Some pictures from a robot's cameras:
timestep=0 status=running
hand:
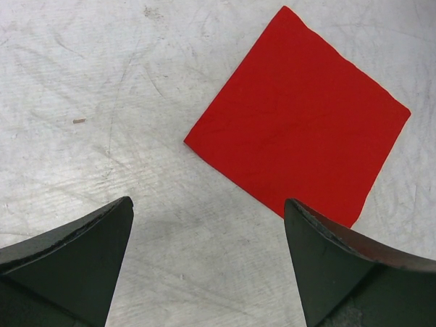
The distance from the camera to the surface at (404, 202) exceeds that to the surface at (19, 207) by 10 centimetres.
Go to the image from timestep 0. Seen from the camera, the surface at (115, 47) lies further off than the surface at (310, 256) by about 17 centimetres.
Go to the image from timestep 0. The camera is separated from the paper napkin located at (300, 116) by 31 centimetres.
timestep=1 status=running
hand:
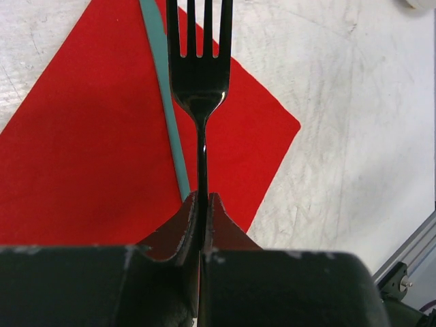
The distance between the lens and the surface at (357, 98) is 33 centimetres.
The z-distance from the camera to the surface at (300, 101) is 27 centimetres.
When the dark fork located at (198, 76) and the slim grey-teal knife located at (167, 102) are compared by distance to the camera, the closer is the dark fork.
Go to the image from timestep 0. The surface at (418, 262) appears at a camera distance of 7 centimetres.
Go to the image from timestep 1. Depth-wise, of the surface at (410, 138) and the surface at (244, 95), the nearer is the surface at (244, 95).
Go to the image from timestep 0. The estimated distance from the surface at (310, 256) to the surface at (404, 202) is 29 centimetres.
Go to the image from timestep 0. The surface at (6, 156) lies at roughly 24 centimetres from the camera.
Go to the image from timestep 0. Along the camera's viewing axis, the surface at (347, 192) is 31 centimetres out.
